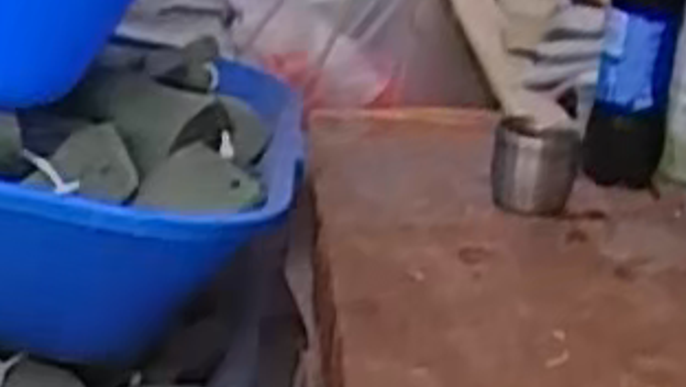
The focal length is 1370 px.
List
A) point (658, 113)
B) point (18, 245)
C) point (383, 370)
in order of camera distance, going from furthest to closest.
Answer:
1. point (658, 113)
2. point (18, 245)
3. point (383, 370)

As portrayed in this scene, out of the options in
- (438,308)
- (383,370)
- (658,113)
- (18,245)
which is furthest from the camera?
(658,113)

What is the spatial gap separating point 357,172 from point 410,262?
0.14 meters

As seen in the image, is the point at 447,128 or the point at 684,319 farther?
the point at 447,128

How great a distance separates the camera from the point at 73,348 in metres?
1.07

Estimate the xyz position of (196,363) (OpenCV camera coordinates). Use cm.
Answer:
(-13.0, 15.2, 121.3)

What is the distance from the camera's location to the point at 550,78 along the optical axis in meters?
1.30

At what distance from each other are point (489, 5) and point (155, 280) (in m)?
0.63

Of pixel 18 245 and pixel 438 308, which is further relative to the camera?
pixel 18 245

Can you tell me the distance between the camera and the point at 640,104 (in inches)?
40.32

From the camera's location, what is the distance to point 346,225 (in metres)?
0.93

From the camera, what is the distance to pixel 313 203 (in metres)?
0.97

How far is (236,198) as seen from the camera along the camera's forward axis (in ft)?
3.33

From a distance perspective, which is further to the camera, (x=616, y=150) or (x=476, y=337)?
(x=616, y=150)

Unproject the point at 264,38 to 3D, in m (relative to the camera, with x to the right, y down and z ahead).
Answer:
(-0.101, -0.200, 1.765)

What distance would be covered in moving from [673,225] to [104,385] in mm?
452

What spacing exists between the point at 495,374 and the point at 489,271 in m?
0.14

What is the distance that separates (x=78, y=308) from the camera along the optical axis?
3.327 feet

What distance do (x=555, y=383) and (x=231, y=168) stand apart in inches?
15.16

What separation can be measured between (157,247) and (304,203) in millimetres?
109

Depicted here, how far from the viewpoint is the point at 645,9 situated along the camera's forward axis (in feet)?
3.35

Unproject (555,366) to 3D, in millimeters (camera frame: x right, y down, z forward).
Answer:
(120, 98, 786)

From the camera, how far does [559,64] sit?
133.7 cm
